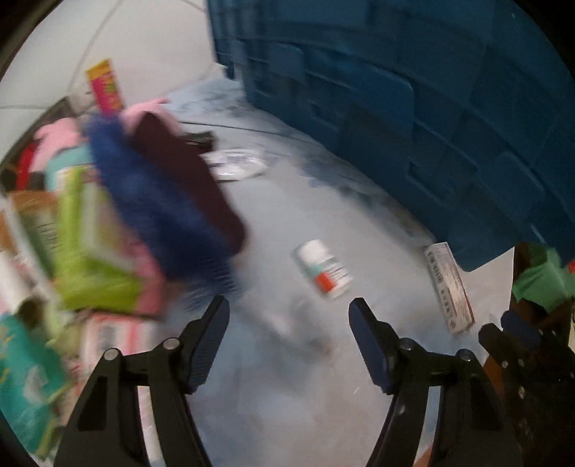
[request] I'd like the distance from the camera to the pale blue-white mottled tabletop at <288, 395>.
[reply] Approx. 14.7 centimetres.
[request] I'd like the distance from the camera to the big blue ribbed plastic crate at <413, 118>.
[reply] Approx. 12.7 centimetres.
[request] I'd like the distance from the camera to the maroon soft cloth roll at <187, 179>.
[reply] Approx. 18.0 centimetres.
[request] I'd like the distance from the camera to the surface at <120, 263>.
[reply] Approx. 13.7 centimetres.
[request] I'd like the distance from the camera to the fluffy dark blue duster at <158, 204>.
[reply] Approx. 16.0 centimetres.
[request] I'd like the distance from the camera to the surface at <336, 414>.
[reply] Approx. 13.7 centimetres.
